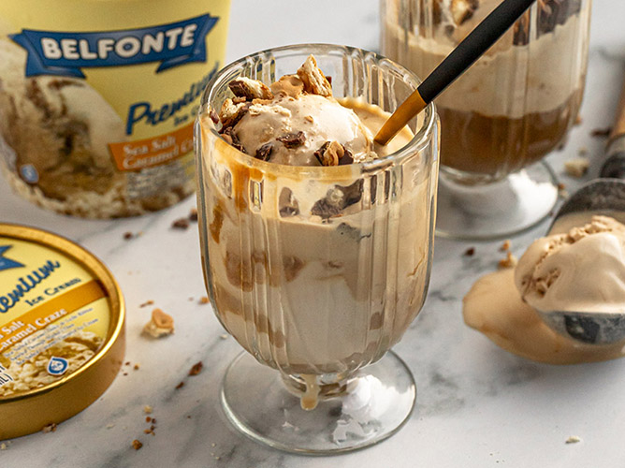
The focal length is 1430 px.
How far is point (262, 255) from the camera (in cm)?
45.0
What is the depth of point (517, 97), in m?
0.549
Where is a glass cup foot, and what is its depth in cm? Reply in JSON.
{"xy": [331, 414], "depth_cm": 51.5}
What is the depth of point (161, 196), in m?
0.605
